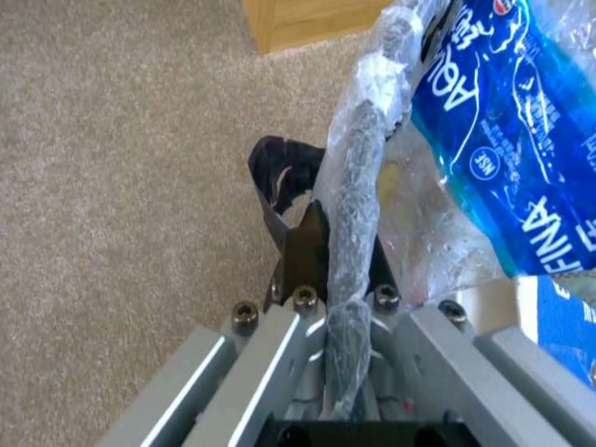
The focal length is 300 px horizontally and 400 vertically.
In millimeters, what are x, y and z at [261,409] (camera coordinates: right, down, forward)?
(-8, 30, 66)

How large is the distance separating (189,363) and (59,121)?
443 millimetres

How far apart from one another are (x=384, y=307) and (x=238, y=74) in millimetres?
431

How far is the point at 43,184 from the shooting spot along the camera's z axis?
14.49 inches

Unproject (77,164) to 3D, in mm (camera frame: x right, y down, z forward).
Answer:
(-280, -58, 382)

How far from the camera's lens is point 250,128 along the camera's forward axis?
1.468ft

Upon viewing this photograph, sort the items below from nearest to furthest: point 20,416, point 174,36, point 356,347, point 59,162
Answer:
point 356,347 → point 20,416 → point 59,162 → point 174,36

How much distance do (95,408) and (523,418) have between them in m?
0.39

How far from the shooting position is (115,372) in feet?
1.10

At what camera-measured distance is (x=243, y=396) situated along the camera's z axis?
65 millimetres

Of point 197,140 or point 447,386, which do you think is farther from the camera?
point 197,140

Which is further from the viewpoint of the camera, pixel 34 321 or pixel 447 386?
pixel 34 321

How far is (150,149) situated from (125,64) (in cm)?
11.1

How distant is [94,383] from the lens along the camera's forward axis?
0.33m

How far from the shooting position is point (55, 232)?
14.08 inches

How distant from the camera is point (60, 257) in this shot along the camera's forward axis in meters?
0.35

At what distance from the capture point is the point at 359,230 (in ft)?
0.35

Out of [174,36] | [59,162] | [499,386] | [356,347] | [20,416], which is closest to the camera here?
[499,386]

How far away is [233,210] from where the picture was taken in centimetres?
41.0

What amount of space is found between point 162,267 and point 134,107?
17.8cm

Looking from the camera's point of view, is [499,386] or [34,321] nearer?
[499,386]

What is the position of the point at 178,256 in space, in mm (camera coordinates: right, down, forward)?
(-149, 29, 381)

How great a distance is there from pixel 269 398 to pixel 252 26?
1.638 feet
